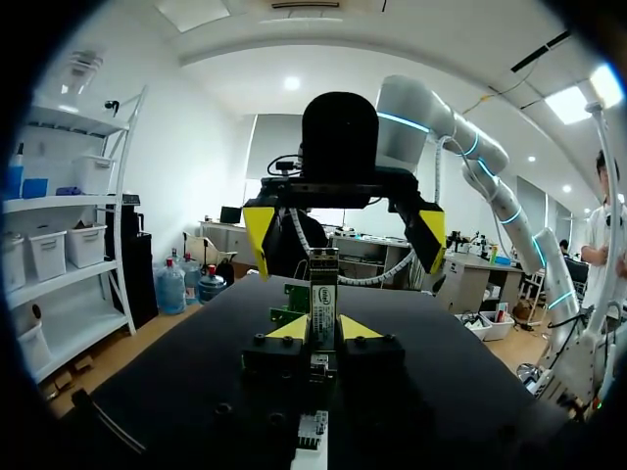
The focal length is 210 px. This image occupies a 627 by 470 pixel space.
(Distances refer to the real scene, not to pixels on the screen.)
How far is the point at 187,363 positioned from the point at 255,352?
0.28m

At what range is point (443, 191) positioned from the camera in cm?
281.5

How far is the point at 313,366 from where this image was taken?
10.2 cm

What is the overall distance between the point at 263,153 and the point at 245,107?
0.86 metres

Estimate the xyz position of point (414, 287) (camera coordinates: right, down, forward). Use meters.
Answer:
(1.189, 0.625, 2.447)

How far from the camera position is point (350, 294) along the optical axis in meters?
0.65

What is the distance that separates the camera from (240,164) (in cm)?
304.8

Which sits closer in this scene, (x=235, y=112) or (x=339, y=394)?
(x=339, y=394)

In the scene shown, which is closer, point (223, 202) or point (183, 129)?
point (183, 129)

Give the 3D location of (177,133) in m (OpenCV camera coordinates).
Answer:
(-1.652, -1.201, 1.676)

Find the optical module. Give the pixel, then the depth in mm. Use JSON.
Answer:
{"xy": [322, 295], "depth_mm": 106}

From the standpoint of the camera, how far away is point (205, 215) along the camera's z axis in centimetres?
258.7

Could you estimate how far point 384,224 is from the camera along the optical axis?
2971 millimetres

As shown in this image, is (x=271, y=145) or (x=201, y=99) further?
(x=271, y=145)

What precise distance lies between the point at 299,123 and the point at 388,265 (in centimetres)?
255.8

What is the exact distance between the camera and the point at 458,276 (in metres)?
1.65

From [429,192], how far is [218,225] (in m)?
3.12

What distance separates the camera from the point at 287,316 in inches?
7.42
